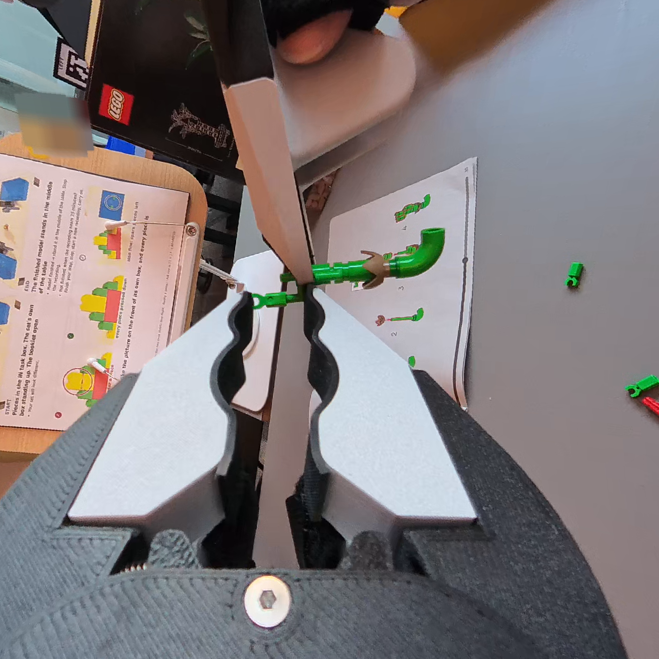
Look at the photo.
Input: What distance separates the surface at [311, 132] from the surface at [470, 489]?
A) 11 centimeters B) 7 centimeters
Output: A
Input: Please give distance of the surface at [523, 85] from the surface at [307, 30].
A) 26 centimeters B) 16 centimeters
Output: A
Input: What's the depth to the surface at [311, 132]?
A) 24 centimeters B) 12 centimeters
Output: B
